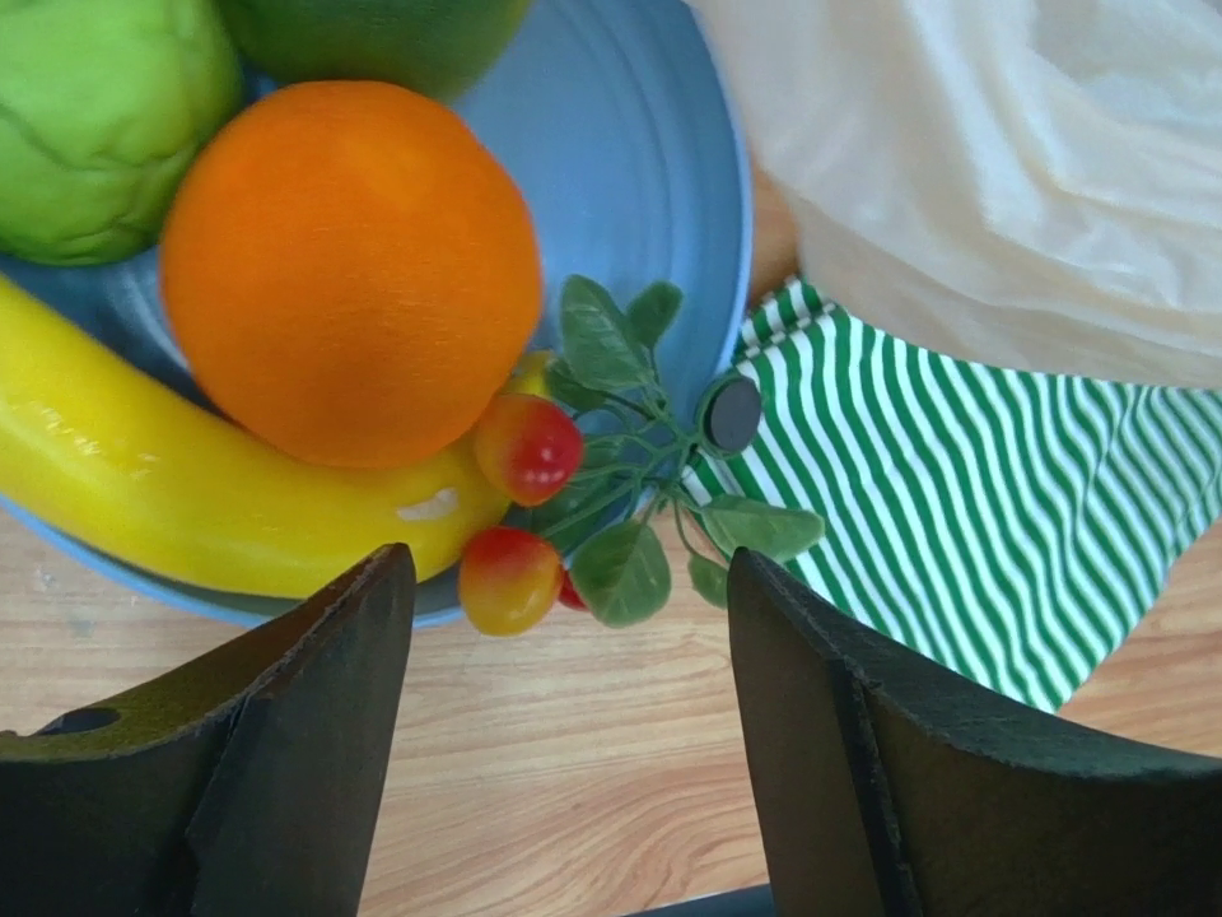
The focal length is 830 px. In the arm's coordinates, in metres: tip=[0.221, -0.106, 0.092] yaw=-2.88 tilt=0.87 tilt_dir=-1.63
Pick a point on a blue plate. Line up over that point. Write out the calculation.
Blue plate: pixel (647, 173)
Where the gripper would land: (506, 538)
Gap right in the picture ≈ 0.048 m
Gap up in the picture ≈ 0.096 m
Picture right, in the arm's axes = (cos(yaw), sin(yaw)) = (cos(-2.88), sin(-2.88)) = (-0.966, -0.259)
Picture up, in the arm's axes = (-sin(yaw), cos(yaw)) = (0.259, -0.966)
Move = gap right × picture right + gap up × picture up = 0.048 × (-0.966, -0.259) + 0.096 × (0.259, -0.966) = (-0.022, -0.105) m
New position = tip + move = (0.221, -0.106) + (-0.022, -0.105) = (0.199, -0.211) m
Distance to move = √((-0.022)² + (-0.105)²) = 0.107 m
Lined up before moving (within 0.02 m)? 0.107 ≥ 0.02, so no
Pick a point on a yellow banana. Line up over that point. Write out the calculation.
Yellow banana: pixel (37, 448)
Where the gripper would land: (506, 538)
Gap right in the picture ≈ -0.090 m
Gap up in the picture ≈ 0.021 m
Picture right, in the arm's axes = (cos(yaw), sin(yaw)) = (cos(-2.88), sin(-2.88)) = (-0.966, -0.259)
Picture up, in the arm's axes = (-sin(yaw), cos(yaw)) = (0.259, -0.966)
Move = gap right × picture right + gap up × picture up = -0.090 × (-0.966, -0.259) + 0.021 × (0.259, -0.966) = (0.092, 0.003) m
New position = tip + move = (0.221, -0.106) + (0.092, 0.003) = (0.313, -0.103) m
Distance to move = √(0.092² + 0.003²) = 0.092 m
Lined up before moving (within 0.02 m)? 0.092 ≥ 0.02, so no
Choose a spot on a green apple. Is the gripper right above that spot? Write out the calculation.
Green apple: pixel (27, 116)
Where the gripper would land: (506, 538)
Gap right in the picture ≈ -0.086 m
Gap up in the picture ≈ 0.074 m
Picture right, in the arm's axes = (cos(yaw), sin(yaw)) = (cos(-2.88), sin(-2.88)) = (-0.966, -0.259)
Picture up, in the arm's axes = (-sin(yaw), cos(yaw)) = (0.259, -0.966)
Move = gap right × picture right + gap up × picture up = -0.086 × (-0.966, -0.259) + 0.074 × (0.259, -0.966) = (0.102, -0.049) m
New position = tip + move = (0.221, -0.106) + (0.102, -0.049) = (0.323, -0.155) m
Distance to move = √(0.102² + (-0.049)²) = 0.113 m
Lined up (within 0.02 m)? 0.113 ≥ 0.02, so no
